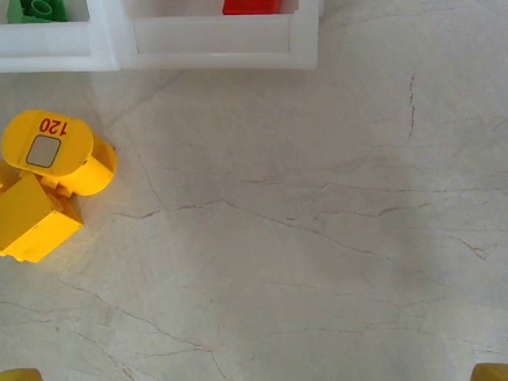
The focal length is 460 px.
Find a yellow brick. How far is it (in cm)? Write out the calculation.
Location: (28, 221)
Endpoints: (5, 192), (52, 249)
Apparent size = √((52 − 5)² + (249 − 192)²) = 74 px
True size ≈ 4.3 cm
Distance from the camera = focal length × true size / apparent size = 460 × 4.3 / 74 = 26.7 cm
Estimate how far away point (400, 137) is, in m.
0.261
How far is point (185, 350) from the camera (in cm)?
25.0
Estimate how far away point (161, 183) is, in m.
0.282
